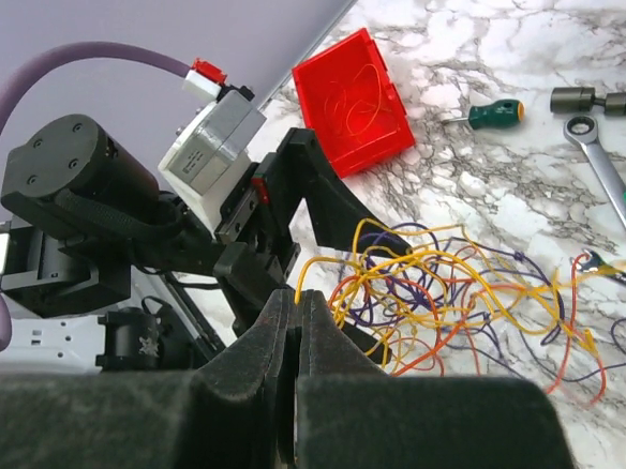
Give me the direct distance from point x=564, y=79 to point x=414, y=415. Report lengths in inches.
About 23.2 inches
Tell me the distance between the camera and point x=414, y=415. Report lengths in inches.
About 1.2 inches
How far does point x=580, y=127 sit from point x=151, y=302, in inches?
About 24.9 inches
farther from camera: point x=17, y=290 or point x=564, y=79?
Point x=564, y=79
Range to point x=600, y=288, in inches?
About 15.8 inches
When you look at this photo, can you tell me which of the two, point x=507, y=453 or point x=580, y=127, is positioned farther away from the camera that took it?
Point x=580, y=127
So how far is point x=17, y=290 from point x=600, y=288, in inches?
About 19.5 inches
I'd like the distance from the camera to point x=151, y=302. Report lengths in inches.
About 26.2 inches
